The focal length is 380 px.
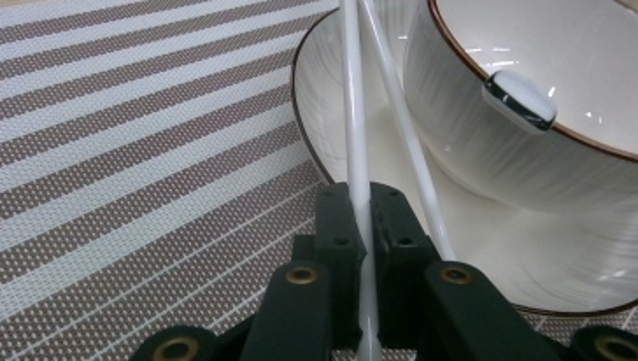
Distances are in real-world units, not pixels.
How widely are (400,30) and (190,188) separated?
0.143 meters

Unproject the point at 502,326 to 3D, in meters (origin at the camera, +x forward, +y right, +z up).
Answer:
(0.058, 0.028, -0.023)

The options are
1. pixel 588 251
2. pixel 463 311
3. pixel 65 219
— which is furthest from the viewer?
pixel 588 251

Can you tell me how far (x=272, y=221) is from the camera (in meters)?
0.151

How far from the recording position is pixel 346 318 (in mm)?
79

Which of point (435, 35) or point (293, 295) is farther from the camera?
point (435, 35)

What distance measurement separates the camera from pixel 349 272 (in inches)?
3.08

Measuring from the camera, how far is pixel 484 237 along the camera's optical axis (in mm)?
160

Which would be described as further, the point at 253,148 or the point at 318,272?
the point at 253,148

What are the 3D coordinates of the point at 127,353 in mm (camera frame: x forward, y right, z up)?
(114, -59, -53)

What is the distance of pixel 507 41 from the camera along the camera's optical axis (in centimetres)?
18.1

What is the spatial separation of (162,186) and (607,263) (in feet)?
0.601

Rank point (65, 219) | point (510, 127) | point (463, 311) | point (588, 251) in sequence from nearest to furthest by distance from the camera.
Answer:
point (463, 311)
point (510, 127)
point (65, 219)
point (588, 251)

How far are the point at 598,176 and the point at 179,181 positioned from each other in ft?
0.470

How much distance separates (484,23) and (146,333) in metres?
0.187

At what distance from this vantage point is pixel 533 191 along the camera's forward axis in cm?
12.2

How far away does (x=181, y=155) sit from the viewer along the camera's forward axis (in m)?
0.159

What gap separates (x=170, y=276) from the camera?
13.0 centimetres

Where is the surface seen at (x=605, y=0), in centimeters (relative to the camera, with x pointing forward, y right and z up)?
(16.8, 12.7, 7.9)

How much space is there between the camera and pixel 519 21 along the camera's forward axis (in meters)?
0.179

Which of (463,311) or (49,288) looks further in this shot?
(49,288)

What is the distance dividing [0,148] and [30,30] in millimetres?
72

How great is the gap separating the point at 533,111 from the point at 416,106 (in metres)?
0.060
